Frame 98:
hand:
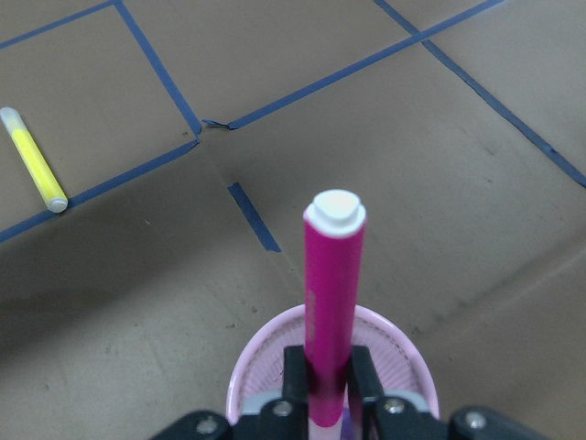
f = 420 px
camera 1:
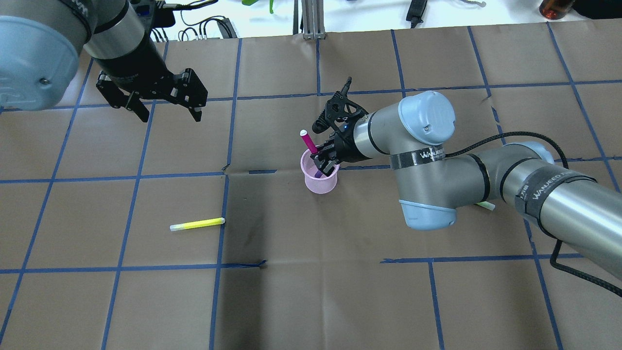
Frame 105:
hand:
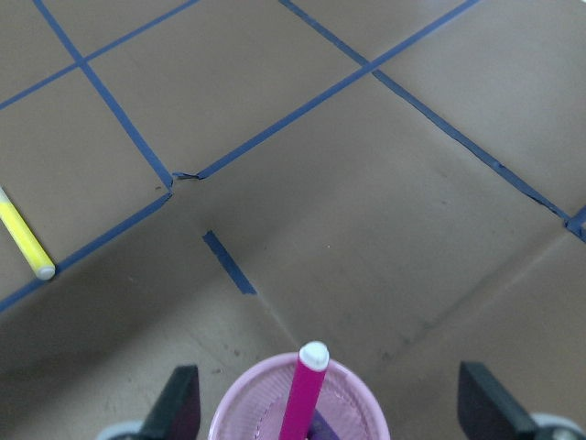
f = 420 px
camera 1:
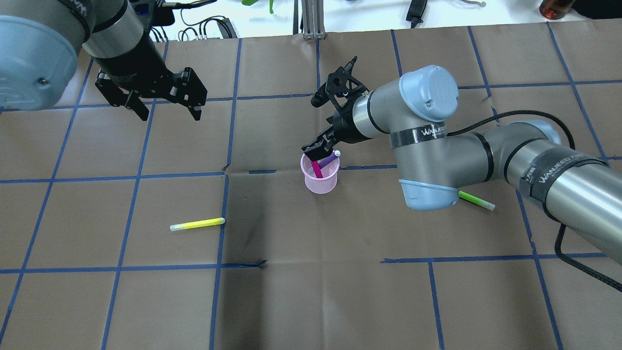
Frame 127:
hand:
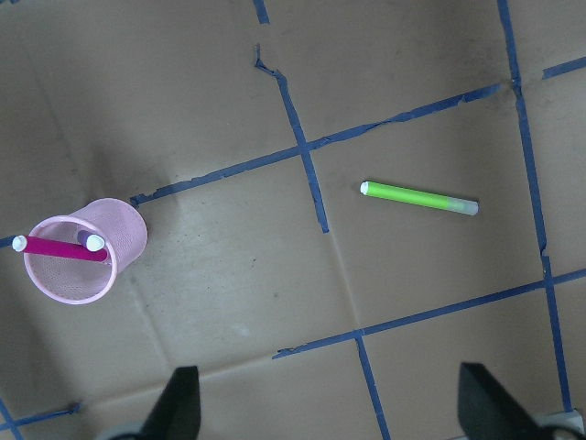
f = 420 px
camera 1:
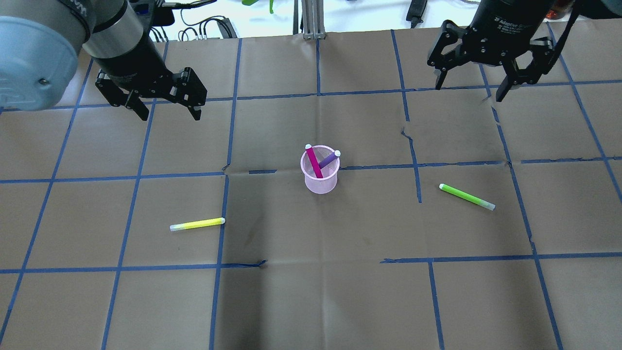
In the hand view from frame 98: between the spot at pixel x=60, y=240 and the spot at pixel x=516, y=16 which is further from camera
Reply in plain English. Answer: Looks like the spot at pixel x=516, y=16.
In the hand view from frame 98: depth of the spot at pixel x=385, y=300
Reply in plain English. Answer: I'd estimate 30.1 centimetres.
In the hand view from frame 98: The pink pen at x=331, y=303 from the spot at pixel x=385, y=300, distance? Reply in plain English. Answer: Somewhere around 19.6 centimetres.
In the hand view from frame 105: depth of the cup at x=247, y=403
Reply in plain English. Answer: 23.2 centimetres.
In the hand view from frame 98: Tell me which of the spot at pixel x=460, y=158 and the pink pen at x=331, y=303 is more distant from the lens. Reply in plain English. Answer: The spot at pixel x=460, y=158 is more distant.
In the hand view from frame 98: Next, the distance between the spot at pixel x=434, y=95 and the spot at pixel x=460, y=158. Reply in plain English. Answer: Roughly 7.2 centimetres.
